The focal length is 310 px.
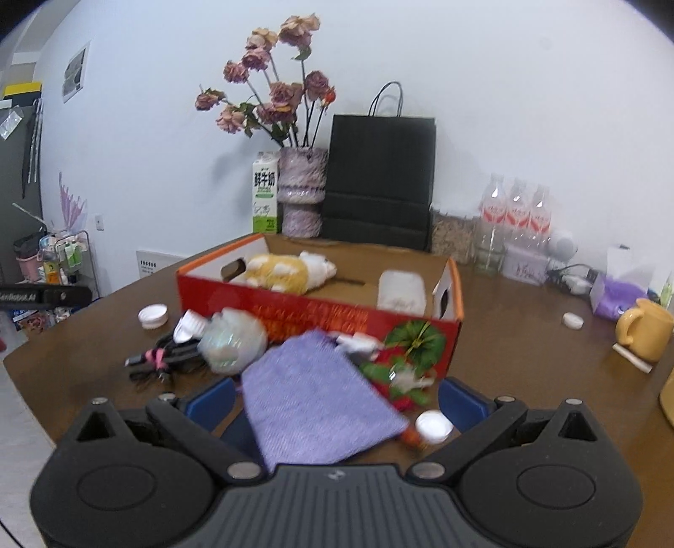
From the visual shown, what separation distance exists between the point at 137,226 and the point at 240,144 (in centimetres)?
69.3

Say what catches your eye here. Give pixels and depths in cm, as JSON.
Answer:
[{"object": "red box", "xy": [320, 314], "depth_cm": 30.7}, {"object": "small white cap", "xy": [434, 426], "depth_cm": 23.7}, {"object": "purple cloth", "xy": [314, 396], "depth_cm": 21.9}]

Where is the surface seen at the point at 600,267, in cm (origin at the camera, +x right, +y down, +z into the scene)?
(71.7, -10.2, 63.1)

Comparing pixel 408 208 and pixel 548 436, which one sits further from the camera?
pixel 408 208

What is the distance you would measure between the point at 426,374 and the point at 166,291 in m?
0.427

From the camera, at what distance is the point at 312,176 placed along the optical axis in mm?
733

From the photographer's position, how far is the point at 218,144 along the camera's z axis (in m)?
0.904

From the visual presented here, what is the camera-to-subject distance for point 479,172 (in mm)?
682

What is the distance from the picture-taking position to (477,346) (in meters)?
0.367

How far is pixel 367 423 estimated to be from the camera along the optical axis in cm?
19.1

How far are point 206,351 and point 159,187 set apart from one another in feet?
3.719

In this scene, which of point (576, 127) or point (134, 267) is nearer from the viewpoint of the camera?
point (576, 127)

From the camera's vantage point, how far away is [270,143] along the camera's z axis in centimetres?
84.7

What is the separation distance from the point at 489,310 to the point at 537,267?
0.834 feet

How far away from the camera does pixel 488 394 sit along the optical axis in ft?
0.937

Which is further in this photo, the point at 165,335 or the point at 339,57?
the point at 339,57

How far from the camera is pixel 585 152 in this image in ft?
1.777

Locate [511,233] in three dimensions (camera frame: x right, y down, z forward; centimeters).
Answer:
(40.7, -16.6, 64.6)
